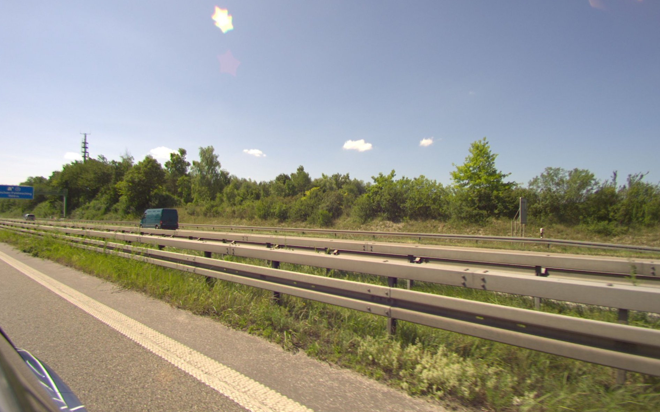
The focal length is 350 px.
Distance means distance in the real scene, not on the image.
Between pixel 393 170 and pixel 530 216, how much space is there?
1524 centimetres

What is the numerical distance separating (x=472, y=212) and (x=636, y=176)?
37.1ft

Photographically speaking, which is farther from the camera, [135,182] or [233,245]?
[135,182]

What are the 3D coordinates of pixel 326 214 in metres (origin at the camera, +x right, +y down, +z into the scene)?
(-0.37, 0.95, 40.03)

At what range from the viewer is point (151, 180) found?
233 feet

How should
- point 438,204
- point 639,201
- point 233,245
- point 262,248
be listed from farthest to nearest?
point 438,204, point 639,201, point 233,245, point 262,248

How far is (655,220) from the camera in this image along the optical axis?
75.8ft

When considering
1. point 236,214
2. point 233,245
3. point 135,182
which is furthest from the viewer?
point 135,182

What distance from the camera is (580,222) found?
2555cm

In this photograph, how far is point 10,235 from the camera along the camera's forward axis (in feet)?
59.5

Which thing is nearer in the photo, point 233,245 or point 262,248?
point 262,248

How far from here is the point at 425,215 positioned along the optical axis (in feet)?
112

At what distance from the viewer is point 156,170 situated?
70801mm

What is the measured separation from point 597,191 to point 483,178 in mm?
7989

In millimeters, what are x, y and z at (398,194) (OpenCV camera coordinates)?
(7626, -1292, 39031)

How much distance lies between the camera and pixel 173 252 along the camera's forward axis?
11.2m

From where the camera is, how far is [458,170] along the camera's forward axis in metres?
32.9

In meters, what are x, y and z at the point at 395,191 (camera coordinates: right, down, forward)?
(6.67, -1.42, 35.74)

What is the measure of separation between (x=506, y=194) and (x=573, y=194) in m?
4.68

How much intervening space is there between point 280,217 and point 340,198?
28.9ft

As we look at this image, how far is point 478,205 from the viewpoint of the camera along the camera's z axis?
101ft

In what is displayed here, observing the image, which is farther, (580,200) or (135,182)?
(135,182)

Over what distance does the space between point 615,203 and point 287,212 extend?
3360cm
